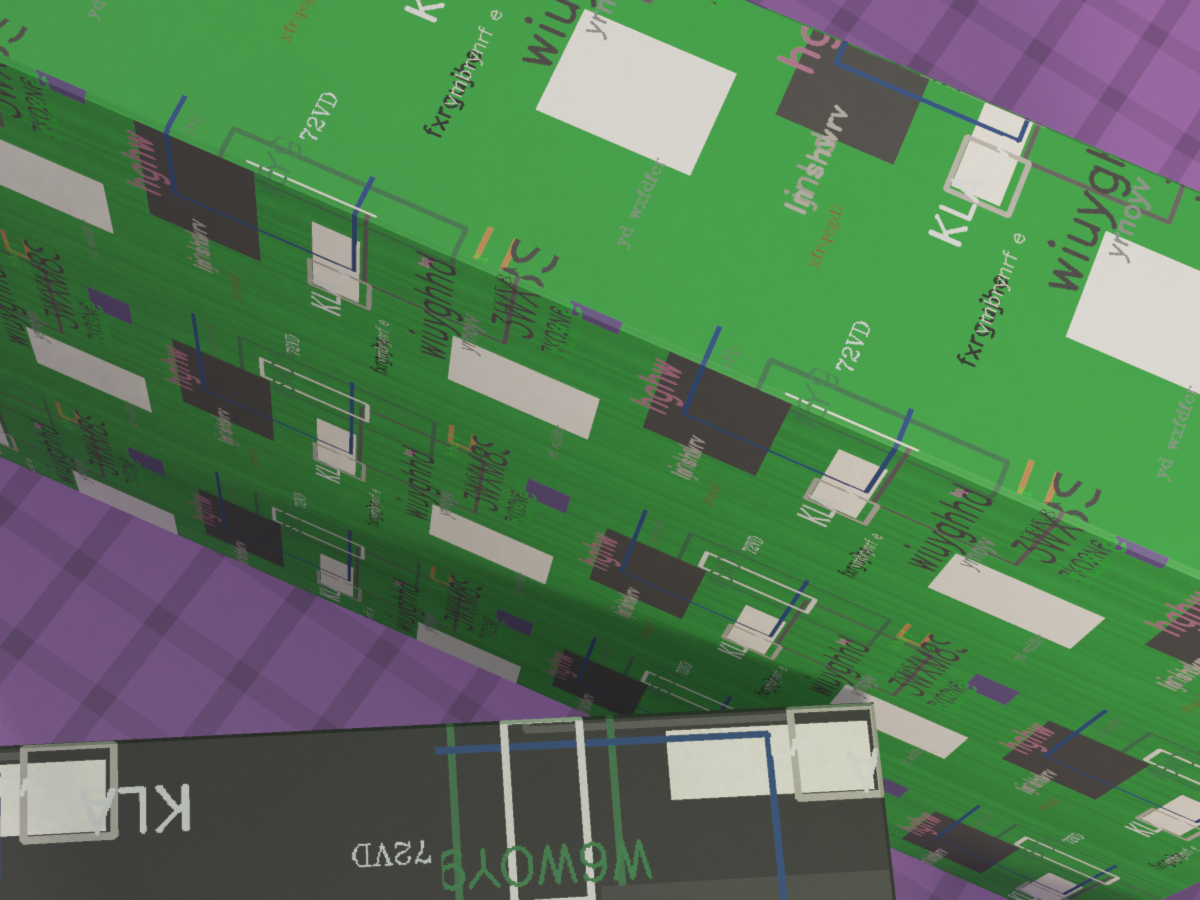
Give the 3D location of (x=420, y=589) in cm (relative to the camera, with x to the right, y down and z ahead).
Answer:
(-3.5, 2.7, 46.0)

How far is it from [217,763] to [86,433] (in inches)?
3.72

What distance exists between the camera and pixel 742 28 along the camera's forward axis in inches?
12.89

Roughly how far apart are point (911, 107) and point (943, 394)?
0.042 metres

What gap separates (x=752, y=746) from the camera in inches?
15.68

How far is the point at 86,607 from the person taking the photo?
0.490 meters

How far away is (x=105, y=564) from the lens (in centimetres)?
49.4

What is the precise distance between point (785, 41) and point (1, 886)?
18.1cm

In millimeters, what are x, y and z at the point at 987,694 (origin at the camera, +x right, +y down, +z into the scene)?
(62, 39, 381)

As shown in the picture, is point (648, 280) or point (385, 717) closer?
point (648, 280)

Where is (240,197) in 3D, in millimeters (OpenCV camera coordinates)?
(-49, -34, 323)

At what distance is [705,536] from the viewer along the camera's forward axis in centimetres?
36.9

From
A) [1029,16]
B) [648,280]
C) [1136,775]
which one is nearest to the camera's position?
[648,280]

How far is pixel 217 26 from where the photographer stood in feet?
1.047

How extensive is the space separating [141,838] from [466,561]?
0.266 ft

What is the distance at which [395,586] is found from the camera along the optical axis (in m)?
0.465

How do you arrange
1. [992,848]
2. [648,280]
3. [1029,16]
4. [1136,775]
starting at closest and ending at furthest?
[648,280]
[1136,775]
[992,848]
[1029,16]

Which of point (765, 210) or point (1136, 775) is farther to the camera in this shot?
point (1136, 775)

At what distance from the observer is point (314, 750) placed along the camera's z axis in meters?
0.390

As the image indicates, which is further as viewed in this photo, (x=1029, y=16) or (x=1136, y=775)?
(x=1029, y=16)

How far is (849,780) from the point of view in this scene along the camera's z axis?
39.8 centimetres

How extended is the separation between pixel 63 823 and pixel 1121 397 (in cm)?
18.2

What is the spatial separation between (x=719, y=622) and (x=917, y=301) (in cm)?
10.2
